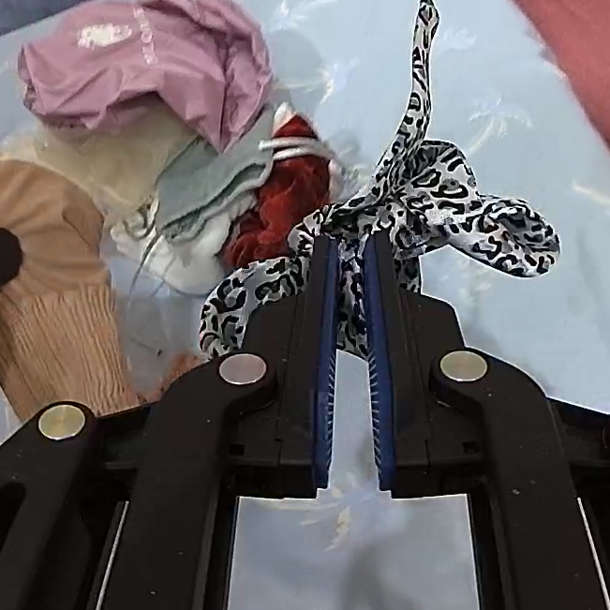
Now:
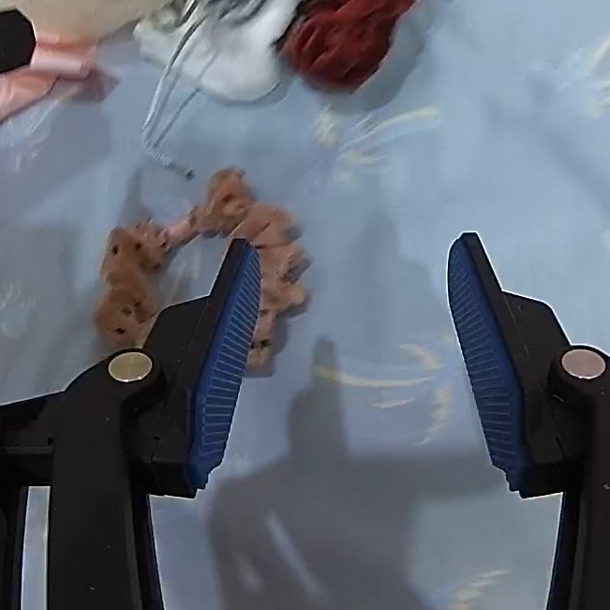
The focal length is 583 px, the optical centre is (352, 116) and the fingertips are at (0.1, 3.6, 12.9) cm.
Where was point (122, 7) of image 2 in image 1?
[99, 215]
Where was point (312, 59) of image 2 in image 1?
[245, 265]
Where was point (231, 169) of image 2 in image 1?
[189, 352]
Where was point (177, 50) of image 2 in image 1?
[145, 252]
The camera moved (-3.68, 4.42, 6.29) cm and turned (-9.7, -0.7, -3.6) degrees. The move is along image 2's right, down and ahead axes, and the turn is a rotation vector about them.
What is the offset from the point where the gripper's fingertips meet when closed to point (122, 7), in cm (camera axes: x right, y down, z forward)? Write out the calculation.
In image 1: (99, 215)
Lens distortion: too large to triangulate
Depth ≈ 24.7 cm
Right of the camera ≈ -10.5 cm
Down from the camera ≈ -4.9 cm
From the fingertips = (right, down, depth) - fingertips = (-10.5, -4.9, 24.7) - (0.1, 3.6, 12.9) = (-10.6, -8.5, 11.8) cm
Between the fingers? no
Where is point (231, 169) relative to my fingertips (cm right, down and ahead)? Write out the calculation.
In image 1: (189, 352)
Lens distortion: too large to triangulate
Depth ≈ 20.6 cm
Right of the camera = (x - centre x) · depth / focal length = (231 - 352) · 20.6 / 583 = -4.3 cm
Down from the camera = (y - centre y) · depth / focal length = (169 - 116) · 20.6 / 583 = 1.9 cm
From the fingertips = (right, down, depth) - fingertips = (-4.3, 1.9, 20.6) - (0.1, 3.6, 12.9) = (-4.4, -1.7, 7.7) cm
Between the fingers? no
